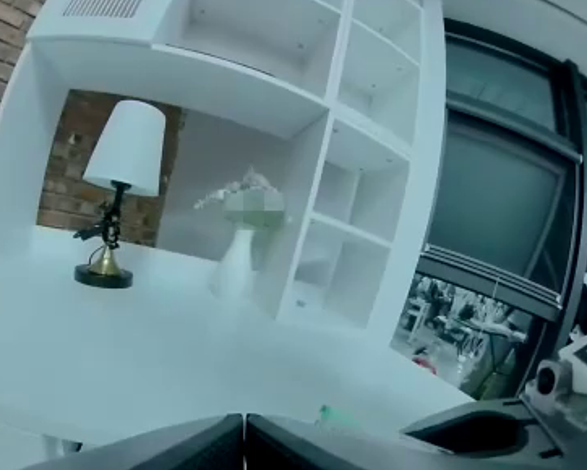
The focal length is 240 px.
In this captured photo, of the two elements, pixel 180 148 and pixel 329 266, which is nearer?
pixel 329 266

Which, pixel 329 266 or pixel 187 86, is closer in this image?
pixel 187 86

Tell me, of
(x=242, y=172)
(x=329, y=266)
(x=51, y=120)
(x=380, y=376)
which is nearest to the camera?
(x=380, y=376)

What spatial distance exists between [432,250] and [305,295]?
67.9 centimetres

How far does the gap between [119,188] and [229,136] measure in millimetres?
752

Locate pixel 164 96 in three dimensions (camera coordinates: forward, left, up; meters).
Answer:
(0.599, 0.330, 0.400)

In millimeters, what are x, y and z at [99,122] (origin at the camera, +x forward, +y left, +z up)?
(722, 673, 457)

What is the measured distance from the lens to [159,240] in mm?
1098

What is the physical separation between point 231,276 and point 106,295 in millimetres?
305

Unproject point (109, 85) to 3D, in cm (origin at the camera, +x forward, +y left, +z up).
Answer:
(52.7, 46.5, 44.1)

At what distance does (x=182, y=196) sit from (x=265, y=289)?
73.9 centimetres

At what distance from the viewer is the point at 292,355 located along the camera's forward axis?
369 mm

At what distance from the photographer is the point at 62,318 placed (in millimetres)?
230

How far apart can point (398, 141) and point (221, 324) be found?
62.6 cm

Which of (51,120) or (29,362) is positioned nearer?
(29,362)

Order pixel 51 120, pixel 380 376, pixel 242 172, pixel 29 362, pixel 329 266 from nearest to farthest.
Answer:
pixel 29 362 < pixel 380 376 < pixel 51 120 < pixel 329 266 < pixel 242 172

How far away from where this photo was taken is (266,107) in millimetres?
615

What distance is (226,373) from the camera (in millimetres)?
254

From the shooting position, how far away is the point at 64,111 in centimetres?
58.0

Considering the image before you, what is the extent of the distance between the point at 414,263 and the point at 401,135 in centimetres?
40.7

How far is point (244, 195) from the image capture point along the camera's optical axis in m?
0.600

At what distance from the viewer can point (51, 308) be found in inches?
9.40

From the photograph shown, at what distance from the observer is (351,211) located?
86.0 centimetres
